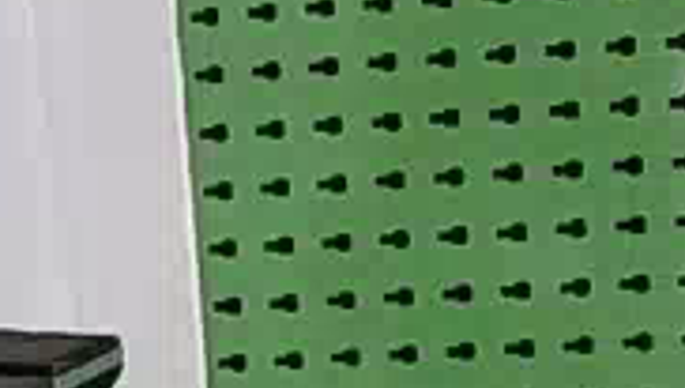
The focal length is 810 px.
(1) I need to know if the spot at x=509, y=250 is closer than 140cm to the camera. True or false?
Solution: true
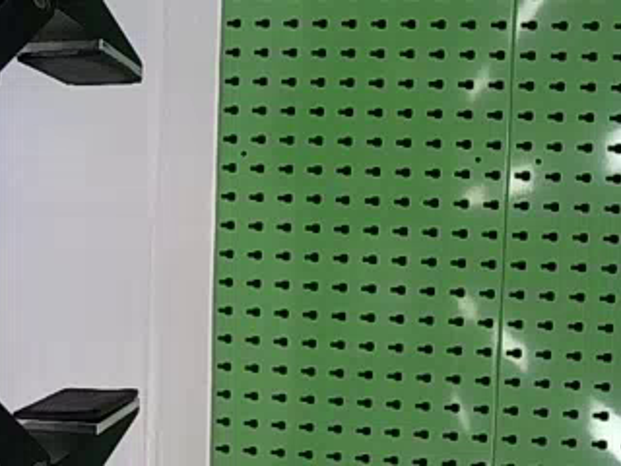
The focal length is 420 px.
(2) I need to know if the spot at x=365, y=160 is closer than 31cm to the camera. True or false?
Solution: false
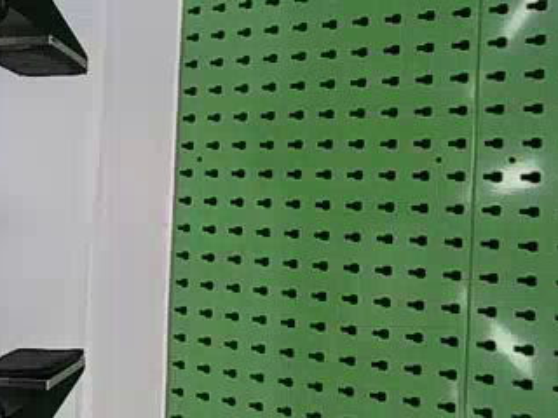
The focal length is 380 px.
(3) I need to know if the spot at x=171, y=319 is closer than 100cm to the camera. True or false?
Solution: true
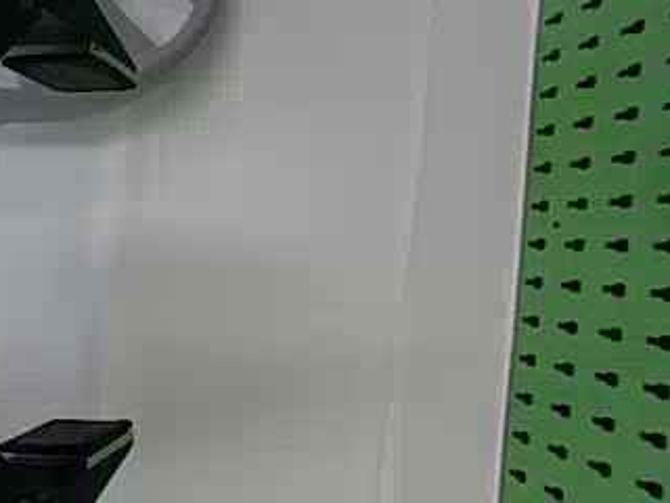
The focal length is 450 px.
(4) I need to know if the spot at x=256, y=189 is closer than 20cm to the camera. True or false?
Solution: false
